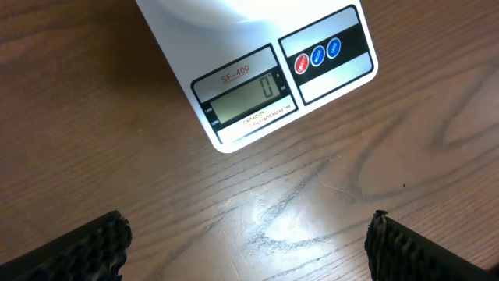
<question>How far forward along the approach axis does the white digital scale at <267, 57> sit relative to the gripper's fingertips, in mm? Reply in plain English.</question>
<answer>Moving straight along its axis, the tool tip reaches the level of the white digital scale at <267, 57> after 127 millimetres.</answer>
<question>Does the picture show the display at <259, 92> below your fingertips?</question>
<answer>No.</answer>
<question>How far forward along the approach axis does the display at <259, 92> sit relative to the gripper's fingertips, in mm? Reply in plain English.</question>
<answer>Moving straight along its axis, the tool tip reaches the level of the display at <259, 92> after 120 millimetres.</answer>
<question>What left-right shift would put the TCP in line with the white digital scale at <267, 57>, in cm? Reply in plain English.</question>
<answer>Centering the tool tip on the white digital scale at <267, 57> calls for a sideways translation of 1.3 centimetres to the right.</answer>
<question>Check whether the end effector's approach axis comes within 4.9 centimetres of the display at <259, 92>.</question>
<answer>Yes</answer>
